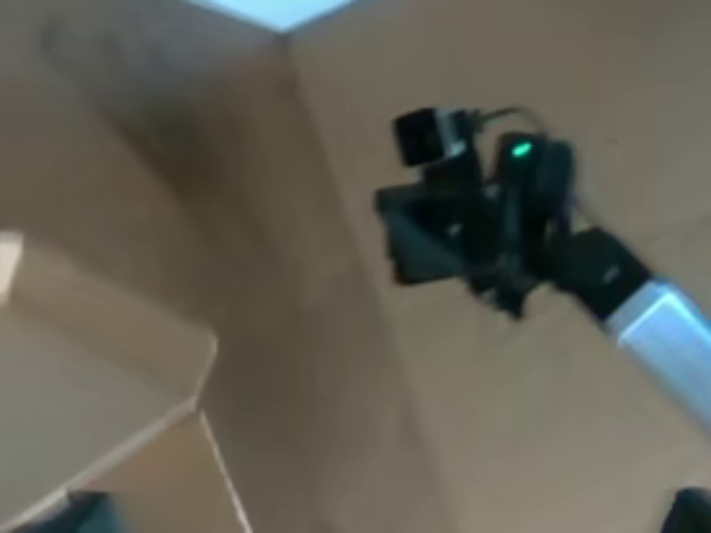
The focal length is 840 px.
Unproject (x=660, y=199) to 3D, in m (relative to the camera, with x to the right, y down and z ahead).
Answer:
(0.381, -0.084, 1.031)

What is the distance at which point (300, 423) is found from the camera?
824 mm

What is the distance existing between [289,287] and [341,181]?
298mm

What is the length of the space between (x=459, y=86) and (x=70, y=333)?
72.9 cm

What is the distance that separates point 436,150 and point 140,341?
26.2cm

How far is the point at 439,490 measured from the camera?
1.151 meters

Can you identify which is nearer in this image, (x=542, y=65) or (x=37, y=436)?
(x=37, y=436)

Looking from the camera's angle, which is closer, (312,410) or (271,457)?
(271,457)

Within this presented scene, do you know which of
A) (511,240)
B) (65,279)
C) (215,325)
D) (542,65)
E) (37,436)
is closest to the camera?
(37,436)

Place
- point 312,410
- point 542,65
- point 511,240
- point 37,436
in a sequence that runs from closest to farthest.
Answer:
point 37,436, point 511,240, point 312,410, point 542,65

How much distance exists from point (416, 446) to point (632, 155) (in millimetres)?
468

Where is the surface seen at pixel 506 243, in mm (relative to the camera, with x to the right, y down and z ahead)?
(106, -17, 584)

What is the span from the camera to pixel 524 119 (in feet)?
3.499

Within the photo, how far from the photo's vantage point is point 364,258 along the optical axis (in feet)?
3.855

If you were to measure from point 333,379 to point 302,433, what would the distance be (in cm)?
12.8

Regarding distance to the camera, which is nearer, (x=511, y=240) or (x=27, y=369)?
(x=27, y=369)

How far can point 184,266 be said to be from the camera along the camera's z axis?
715mm

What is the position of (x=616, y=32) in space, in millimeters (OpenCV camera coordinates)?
(322, -289, 1014)

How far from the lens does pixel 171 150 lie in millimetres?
762

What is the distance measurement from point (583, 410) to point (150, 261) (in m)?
0.668

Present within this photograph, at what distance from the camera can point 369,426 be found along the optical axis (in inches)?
39.00

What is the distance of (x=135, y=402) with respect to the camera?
1.429ft

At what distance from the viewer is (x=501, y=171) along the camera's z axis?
64.4 centimetres
